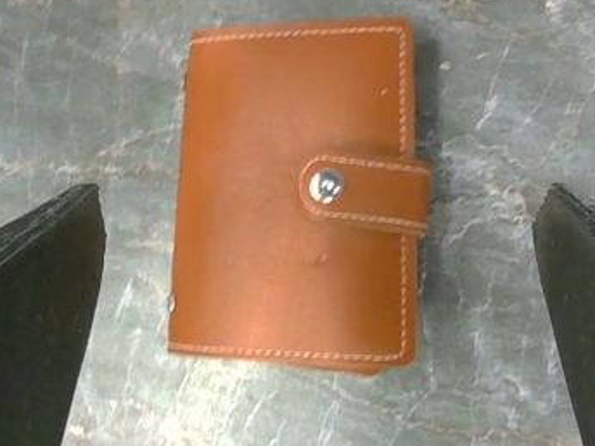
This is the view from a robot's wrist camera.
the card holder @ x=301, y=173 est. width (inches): 3
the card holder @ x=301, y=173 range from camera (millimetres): 224
